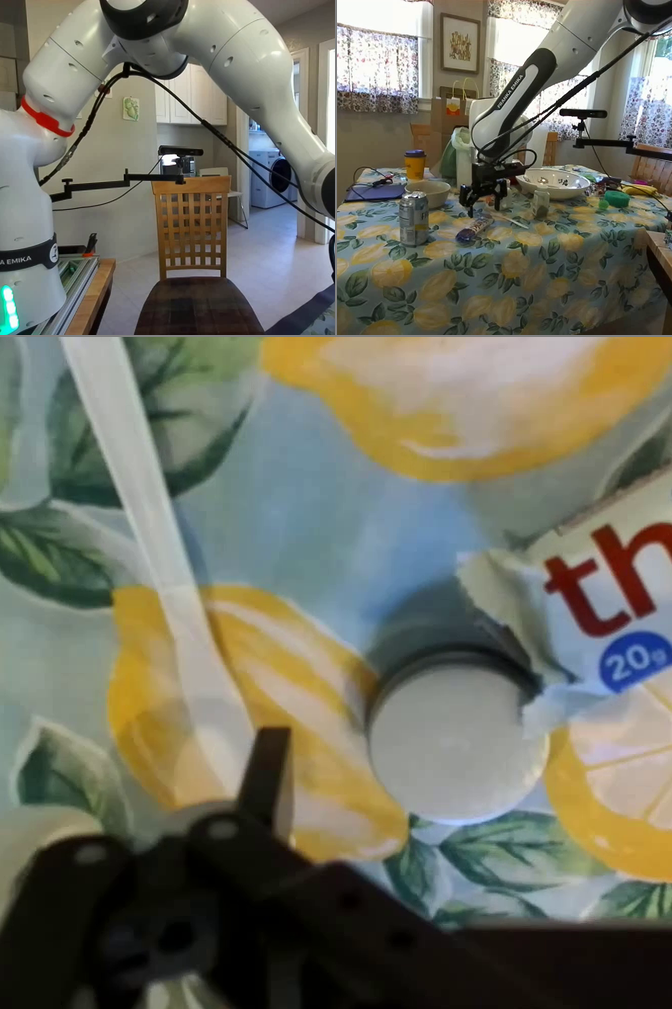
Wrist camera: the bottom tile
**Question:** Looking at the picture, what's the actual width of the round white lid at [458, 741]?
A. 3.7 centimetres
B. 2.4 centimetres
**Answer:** A

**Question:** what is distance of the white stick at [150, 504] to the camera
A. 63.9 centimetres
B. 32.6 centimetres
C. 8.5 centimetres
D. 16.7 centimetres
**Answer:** D

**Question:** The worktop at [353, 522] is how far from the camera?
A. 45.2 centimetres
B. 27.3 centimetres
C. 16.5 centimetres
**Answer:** C

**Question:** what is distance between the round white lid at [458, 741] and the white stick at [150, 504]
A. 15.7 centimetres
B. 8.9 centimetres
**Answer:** B

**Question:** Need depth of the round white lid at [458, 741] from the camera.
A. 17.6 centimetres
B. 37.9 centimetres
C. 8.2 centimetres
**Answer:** A

